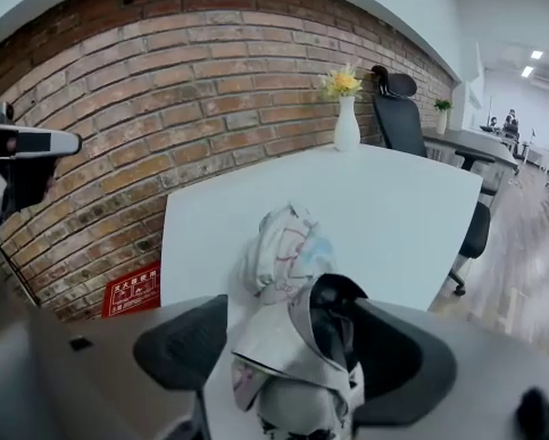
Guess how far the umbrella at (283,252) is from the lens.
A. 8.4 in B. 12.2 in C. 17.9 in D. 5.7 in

D

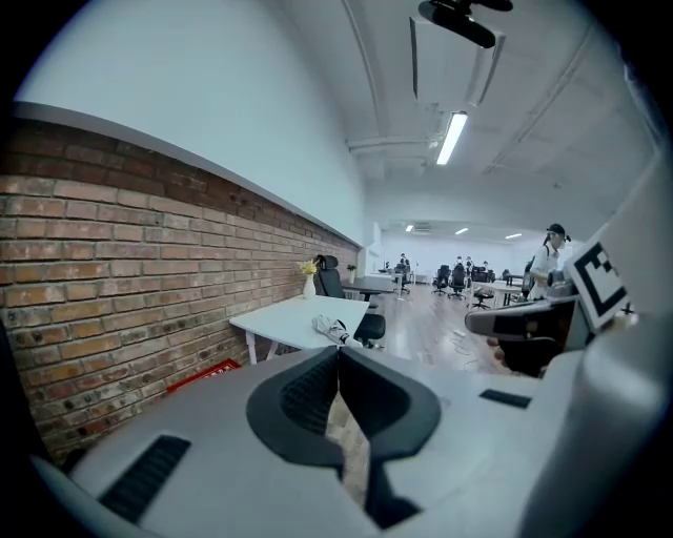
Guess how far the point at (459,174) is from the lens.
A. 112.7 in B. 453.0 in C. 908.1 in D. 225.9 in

A

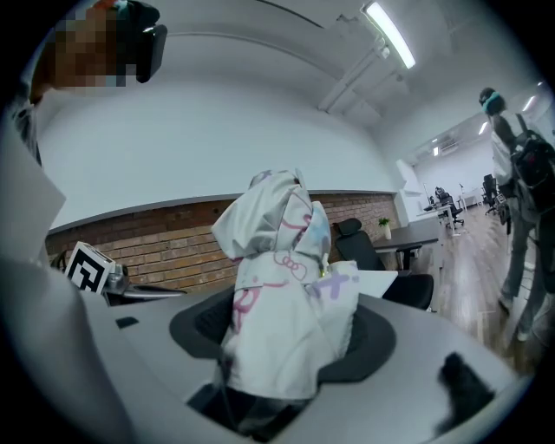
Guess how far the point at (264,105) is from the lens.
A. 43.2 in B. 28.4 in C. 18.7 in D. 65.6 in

A

